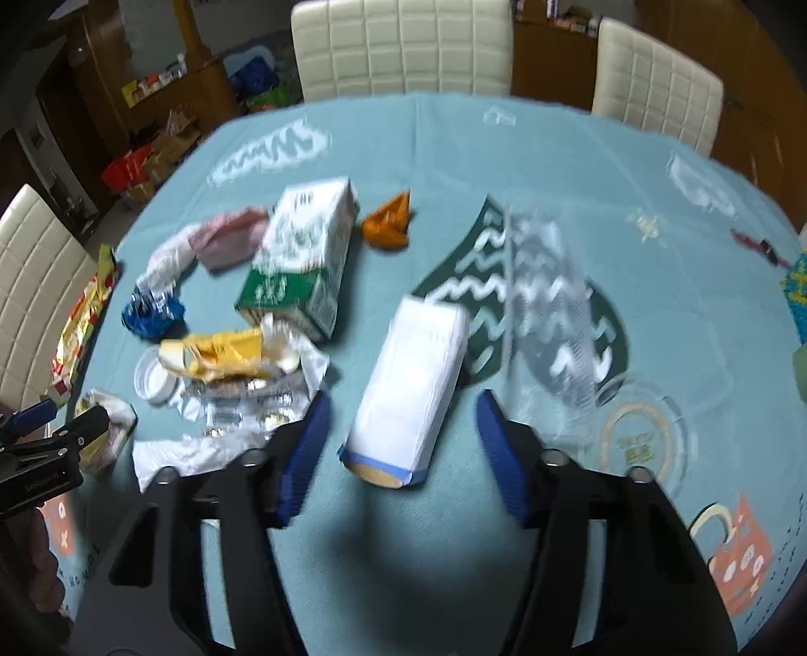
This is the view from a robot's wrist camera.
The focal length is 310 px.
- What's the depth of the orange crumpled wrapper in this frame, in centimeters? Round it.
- Depth: 20 cm.
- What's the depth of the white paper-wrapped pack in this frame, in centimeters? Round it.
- Depth: 13 cm.
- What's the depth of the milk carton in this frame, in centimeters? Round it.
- Depth: 16 cm.
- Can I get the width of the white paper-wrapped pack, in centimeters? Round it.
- About 4 cm, judging by the image.
